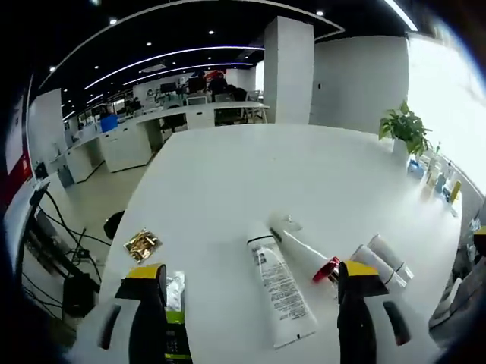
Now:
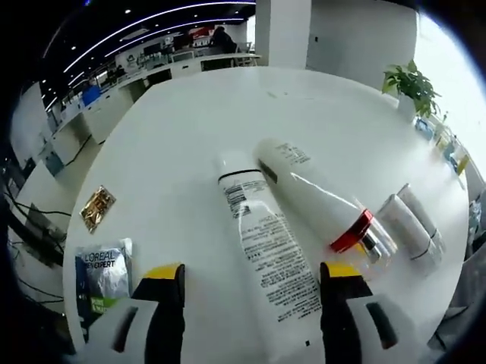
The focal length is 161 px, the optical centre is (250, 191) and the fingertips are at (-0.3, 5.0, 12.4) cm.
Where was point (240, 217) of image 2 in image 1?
[260, 264]
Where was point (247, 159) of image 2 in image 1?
[264, 228]
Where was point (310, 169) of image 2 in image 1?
[302, 235]
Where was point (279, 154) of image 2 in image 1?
[283, 224]
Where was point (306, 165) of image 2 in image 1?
[300, 232]
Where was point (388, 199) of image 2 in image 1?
[358, 248]
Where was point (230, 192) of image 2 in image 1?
[254, 250]
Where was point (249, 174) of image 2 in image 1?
[265, 239]
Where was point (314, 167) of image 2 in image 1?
[304, 233]
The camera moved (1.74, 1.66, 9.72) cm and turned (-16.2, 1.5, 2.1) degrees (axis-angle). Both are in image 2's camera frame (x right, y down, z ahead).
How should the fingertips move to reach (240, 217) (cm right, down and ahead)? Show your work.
Same point in image 1: (260, 264)
Lens distortion: small
With the camera's turn undone = (260, 264) rotated by (16.2, -1.5, -2.1) degrees = (257, 214)
Parallax in x = 257 − 240 = 17 px
Pixels from centre = 257 − 250 = 7 px
Depth = (focal length × move right − pixels from centre × move ahead) / parallax = (161 × 1.74 − 7 × 9.72) / 17 = (280.14 − 68.04) / 17 = 212.1 / 17 = 12.5 cm
Right of the camera = (x − centre x) × depth / focal length = (240 − 250) × 12.5 / 161 = -0.8 cm
Down from the camera = (y − centre y) × depth / focal length = (217 − 191) × 12.5 / 161 = 2.0 cm
Offset = (right, down, depth) − fingertips = (-0.8, 2.0, 12.5) − (-0.3, 5.0, 12.4) = (-0.5, -3.0, 0.1) cm
Between the fingers? no
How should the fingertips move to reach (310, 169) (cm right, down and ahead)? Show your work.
Same point in image 1: (302, 235)
Lens distortion: too large to triangulate
Depth by eye ≈ 13.1 cm
Right of the camera ≈ 5.2 cm
Down from the camera ≈ -1.9 cm
Offset = (right, down, depth) − fingertips = (5.2, -1.9, 13.1) − (-0.3, 5.0, 12.4) = (5.5, -6.9, 0.7) cm
Between the fingers? no
